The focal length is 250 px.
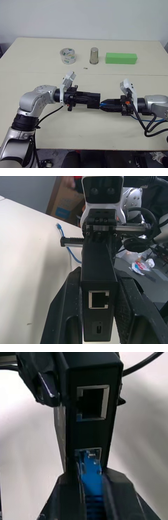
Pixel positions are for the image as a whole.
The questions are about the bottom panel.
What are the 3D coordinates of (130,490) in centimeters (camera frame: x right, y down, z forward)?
(1.4, 1.6, 7.3)

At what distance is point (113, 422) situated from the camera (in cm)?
9.1

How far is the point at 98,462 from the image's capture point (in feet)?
0.28

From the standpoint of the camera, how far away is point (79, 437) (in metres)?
0.09

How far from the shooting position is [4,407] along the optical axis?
1.330 ft

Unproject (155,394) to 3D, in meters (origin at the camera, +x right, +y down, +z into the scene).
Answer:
(0.077, -0.045, 0.275)

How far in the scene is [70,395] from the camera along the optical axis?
0.08 meters

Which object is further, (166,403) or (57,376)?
(166,403)

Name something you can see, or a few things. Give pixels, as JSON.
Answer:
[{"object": "blue Ethernet cable", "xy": [90, 482]}]

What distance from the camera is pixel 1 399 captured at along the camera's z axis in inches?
16.92

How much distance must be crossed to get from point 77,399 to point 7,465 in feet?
0.82

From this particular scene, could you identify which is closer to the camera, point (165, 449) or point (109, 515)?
point (109, 515)

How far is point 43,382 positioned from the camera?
3.38 inches

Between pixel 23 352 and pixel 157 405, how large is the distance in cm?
19.7

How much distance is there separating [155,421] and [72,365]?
7.61 inches

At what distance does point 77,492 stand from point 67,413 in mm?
28

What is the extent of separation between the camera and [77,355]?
0.08 meters
